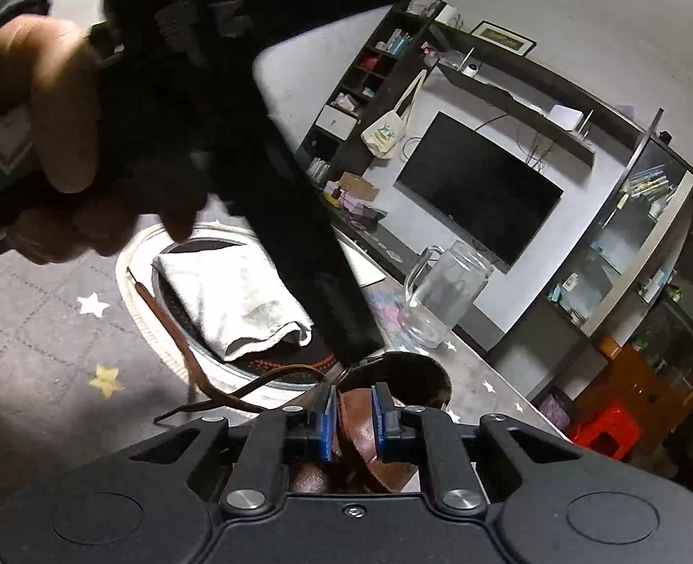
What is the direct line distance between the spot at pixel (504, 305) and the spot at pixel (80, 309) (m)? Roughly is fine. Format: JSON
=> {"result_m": 2.4}
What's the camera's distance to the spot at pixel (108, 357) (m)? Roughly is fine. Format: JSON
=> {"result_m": 0.2}
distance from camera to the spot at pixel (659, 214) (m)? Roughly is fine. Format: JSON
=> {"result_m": 1.4}
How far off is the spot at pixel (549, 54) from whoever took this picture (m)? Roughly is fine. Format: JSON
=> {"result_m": 1.7}
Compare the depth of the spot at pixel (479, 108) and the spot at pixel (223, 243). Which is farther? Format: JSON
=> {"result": "spot at pixel (479, 108)"}
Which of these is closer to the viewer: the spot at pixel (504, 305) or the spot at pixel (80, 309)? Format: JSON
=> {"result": "spot at pixel (80, 309)"}
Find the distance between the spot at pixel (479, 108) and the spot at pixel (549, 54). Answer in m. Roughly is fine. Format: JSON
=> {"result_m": 0.7}
